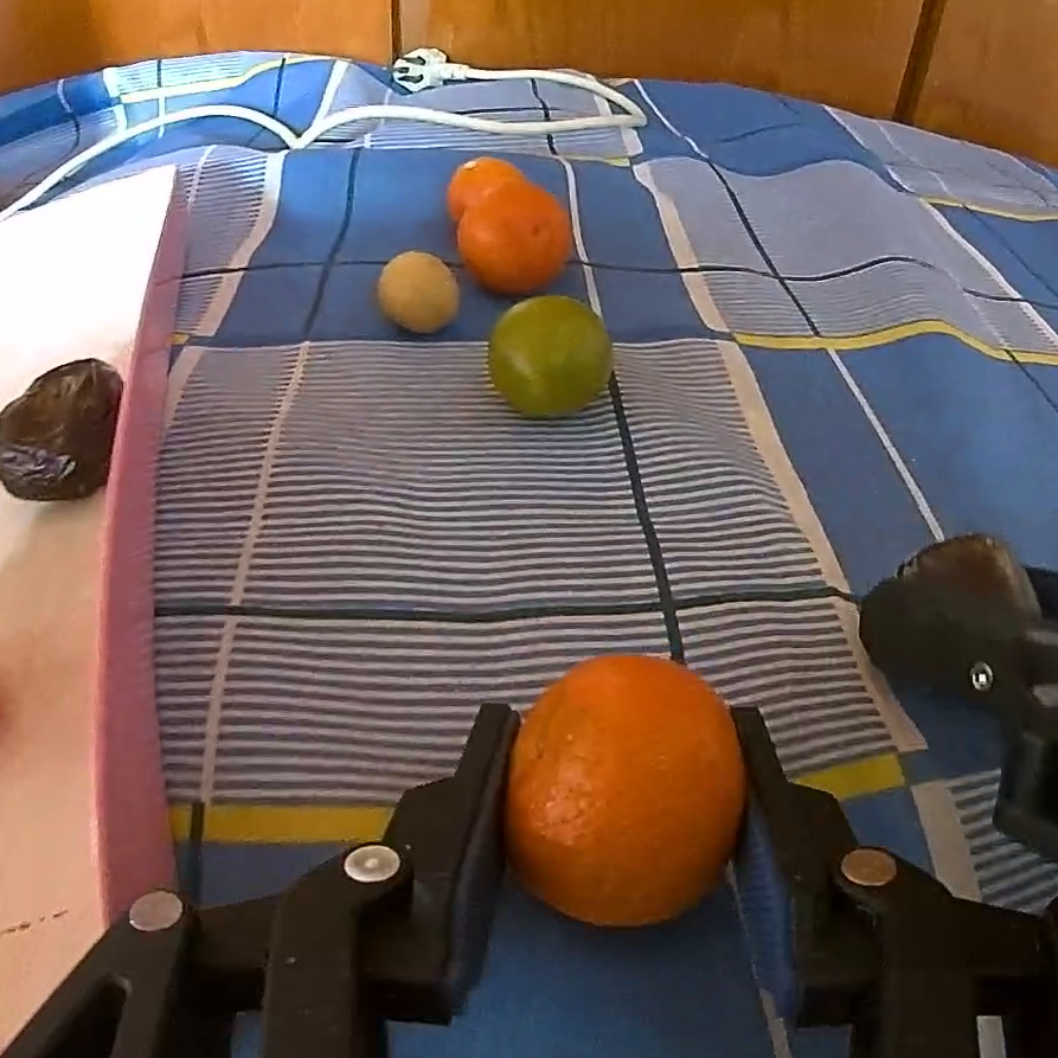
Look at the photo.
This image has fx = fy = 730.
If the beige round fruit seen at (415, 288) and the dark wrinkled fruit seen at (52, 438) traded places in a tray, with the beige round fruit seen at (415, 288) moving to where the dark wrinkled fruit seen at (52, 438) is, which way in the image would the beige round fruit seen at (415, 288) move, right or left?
left

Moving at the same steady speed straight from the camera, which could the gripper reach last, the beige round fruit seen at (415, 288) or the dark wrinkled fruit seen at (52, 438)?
the beige round fruit

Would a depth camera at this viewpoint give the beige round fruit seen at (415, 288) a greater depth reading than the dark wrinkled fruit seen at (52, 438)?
yes

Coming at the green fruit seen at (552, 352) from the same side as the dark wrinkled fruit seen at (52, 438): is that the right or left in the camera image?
left

